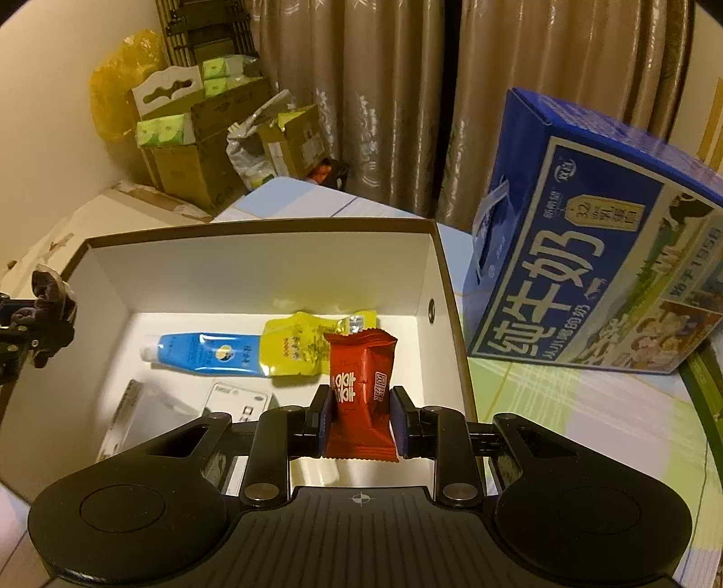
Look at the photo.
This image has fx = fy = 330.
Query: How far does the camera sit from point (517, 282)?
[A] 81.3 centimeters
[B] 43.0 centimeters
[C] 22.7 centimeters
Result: [C] 22.7 centimeters
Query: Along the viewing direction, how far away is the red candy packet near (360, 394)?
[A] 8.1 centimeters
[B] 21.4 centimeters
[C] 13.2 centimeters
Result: [C] 13.2 centimeters
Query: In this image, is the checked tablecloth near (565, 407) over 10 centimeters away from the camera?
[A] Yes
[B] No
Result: [A] Yes
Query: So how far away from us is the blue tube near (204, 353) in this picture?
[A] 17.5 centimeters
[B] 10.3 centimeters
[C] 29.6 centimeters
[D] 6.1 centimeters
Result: [C] 29.6 centimeters
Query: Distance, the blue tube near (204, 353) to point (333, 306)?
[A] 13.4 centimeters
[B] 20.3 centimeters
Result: [A] 13.4 centimeters
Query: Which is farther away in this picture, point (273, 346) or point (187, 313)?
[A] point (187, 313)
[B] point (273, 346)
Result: [A] point (187, 313)
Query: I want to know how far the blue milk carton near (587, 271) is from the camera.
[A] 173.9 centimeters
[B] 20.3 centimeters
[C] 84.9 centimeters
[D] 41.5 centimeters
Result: [B] 20.3 centimeters
